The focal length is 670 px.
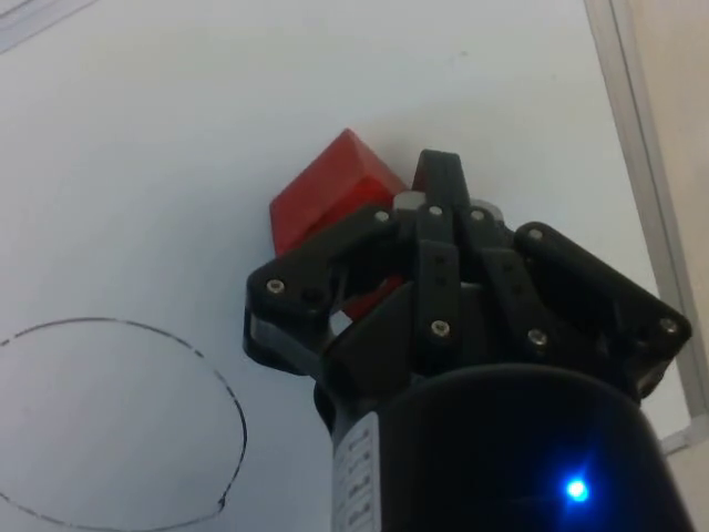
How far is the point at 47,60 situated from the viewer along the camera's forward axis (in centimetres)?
24.9

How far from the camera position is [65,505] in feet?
1.197

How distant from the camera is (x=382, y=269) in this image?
18.8 cm

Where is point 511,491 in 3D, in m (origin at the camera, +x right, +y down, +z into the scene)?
(0.023, 0.032, 0.102)

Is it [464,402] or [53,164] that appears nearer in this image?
[464,402]

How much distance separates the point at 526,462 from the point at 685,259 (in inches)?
11.06

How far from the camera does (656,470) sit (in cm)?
10.7

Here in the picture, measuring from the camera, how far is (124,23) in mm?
247

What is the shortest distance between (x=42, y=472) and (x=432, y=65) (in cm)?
27.8

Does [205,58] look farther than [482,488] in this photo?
Yes

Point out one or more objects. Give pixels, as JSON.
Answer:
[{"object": "cube", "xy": [327, 206]}]

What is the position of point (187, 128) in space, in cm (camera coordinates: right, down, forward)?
(-6.7, -6.0, 26.9)

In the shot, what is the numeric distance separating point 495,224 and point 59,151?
180 mm

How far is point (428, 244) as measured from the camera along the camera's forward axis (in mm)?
164

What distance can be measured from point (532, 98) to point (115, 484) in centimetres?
28.6

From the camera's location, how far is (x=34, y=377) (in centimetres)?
31.9

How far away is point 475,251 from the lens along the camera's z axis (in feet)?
0.539

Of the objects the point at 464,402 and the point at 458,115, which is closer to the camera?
the point at 464,402
